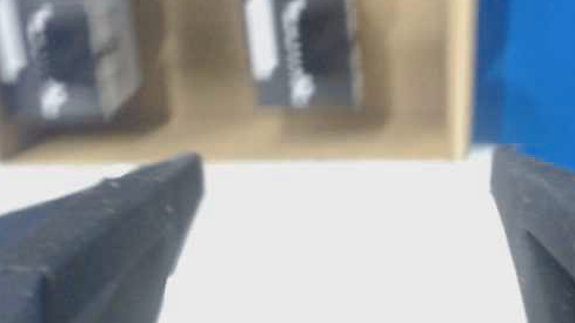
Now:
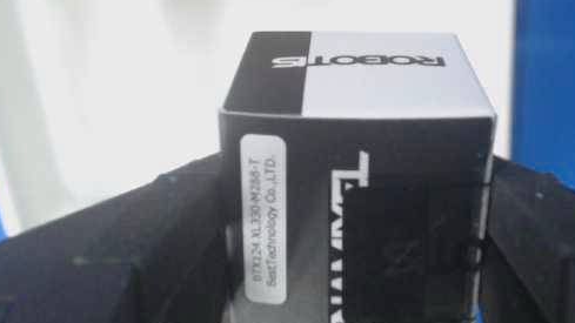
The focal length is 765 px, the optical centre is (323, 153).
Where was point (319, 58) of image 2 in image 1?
out of view
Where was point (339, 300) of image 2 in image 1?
out of view
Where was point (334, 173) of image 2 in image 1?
out of view
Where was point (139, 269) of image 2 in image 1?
on the gripper
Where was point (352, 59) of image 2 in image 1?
out of view
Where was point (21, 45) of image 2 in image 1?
hidden
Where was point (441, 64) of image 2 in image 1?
out of view
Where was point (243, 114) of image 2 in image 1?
out of view
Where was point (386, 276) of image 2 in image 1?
out of view
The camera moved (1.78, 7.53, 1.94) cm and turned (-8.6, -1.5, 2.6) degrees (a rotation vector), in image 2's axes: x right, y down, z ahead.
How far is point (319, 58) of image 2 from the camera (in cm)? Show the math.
In image 1: out of view, so can't triangulate
Estimated depth: about 15.6 cm
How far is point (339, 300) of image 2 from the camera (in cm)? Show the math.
In image 1: out of view, so can't triangulate
Estimated depth: about 14.5 cm
